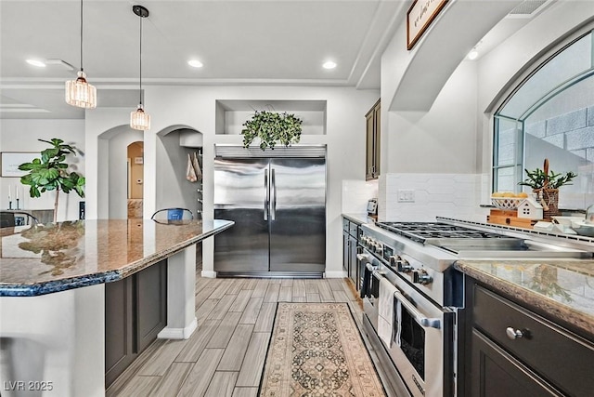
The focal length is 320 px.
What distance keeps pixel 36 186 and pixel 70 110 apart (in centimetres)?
148

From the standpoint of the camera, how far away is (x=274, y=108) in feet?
16.4

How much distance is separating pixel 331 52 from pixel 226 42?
114 centimetres

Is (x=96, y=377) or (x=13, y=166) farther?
(x=13, y=166)

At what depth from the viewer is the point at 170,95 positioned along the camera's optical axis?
15.1 feet

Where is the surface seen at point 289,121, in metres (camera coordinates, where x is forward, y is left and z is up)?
(4.34, 0.11, 1.04)

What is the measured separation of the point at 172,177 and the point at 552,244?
16.6 ft

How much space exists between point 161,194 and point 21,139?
3968 millimetres

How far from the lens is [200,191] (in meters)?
6.24

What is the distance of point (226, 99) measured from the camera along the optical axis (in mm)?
4586

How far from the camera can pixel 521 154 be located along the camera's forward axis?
265 cm

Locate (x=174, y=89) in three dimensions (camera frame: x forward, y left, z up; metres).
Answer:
(4.60, 1.77, 1.56)

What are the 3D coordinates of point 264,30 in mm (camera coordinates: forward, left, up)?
(3098, 310, 1628)

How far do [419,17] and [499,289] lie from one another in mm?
2137

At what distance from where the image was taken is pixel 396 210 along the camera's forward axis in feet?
10.1

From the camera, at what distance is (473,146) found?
3.10 metres

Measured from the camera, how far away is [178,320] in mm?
2533

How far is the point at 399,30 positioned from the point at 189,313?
3.07 metres

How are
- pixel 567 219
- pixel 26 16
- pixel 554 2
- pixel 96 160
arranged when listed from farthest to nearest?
1. pixel 96 160
2. pixel 26 16
3. pixel 554 2
4. pixel 567 219

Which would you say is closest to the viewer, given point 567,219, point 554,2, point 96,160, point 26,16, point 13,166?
point 567,219

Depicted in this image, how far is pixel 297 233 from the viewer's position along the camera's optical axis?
435cm

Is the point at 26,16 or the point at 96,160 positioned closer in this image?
the point at 26,16

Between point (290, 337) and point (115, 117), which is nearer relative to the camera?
point (290, 337)
